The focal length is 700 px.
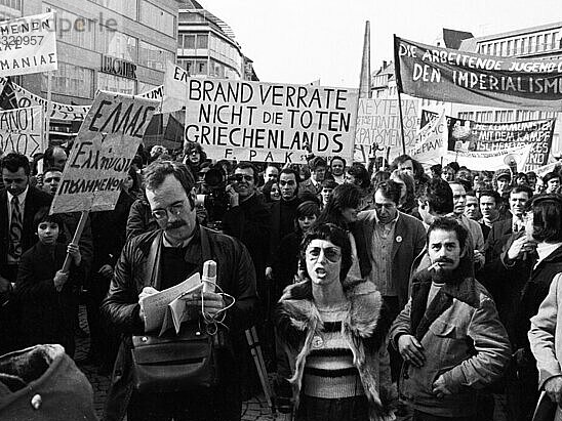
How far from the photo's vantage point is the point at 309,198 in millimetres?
6975

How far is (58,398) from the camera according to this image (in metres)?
1.58

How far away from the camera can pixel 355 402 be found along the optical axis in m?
3.49

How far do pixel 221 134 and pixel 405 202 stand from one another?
2.98 m

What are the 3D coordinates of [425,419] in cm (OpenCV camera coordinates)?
(80, 116, 389)

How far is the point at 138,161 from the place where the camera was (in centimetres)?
960

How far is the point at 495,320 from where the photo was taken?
378cm

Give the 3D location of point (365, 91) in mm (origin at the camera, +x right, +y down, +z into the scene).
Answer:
(2169, -3050, 18023)

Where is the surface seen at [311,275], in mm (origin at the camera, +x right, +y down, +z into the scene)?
(158, 338, 3672)

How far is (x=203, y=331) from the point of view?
3.22 m

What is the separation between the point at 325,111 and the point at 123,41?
4542 centimetres

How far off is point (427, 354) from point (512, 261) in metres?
1.37

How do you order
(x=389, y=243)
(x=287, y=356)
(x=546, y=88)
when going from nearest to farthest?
(x=287, y=356)
(x=389, y=243)
(x=546, y=88)

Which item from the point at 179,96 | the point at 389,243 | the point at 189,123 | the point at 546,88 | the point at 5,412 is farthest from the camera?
the point at 179,96

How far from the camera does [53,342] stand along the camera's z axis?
5387 millimetres

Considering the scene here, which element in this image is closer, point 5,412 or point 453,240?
point 5,412

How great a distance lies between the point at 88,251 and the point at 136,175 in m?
2.46

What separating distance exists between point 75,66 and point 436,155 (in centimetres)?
3291

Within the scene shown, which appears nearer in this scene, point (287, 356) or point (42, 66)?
point (287, 356)

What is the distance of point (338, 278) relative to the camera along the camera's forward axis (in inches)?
146

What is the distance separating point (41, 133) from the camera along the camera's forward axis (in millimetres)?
11303

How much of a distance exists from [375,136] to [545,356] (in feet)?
42.9
